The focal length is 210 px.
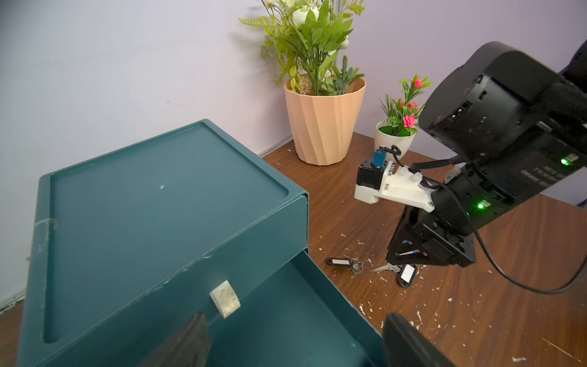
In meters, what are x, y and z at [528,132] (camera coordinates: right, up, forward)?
(0.179, 0.048, 0.157)

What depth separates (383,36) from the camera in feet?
1.784

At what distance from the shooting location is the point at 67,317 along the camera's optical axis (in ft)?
0.379

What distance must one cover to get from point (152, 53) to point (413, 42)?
0.584 m

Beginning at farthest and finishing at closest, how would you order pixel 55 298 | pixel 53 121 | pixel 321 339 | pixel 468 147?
pixel 53 121 > pixel 321 339 > pixel 468 147 > pixel 55 298

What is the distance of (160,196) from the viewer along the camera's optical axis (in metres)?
0.182

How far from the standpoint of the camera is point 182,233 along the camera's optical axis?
0.152 m

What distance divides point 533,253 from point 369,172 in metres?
0.382

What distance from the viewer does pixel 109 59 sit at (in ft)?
1.079

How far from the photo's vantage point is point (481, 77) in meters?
0.146

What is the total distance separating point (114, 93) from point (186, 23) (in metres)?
0.175

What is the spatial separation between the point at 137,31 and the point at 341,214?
1.565ft

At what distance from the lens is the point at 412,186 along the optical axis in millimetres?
247

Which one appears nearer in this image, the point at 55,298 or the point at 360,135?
the point at 55,298

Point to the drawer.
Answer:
(285, 324)

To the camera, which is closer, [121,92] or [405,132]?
[121,92]

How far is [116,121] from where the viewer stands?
36.8 centimetres

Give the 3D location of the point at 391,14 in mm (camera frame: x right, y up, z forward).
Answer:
(245, 431, 513)
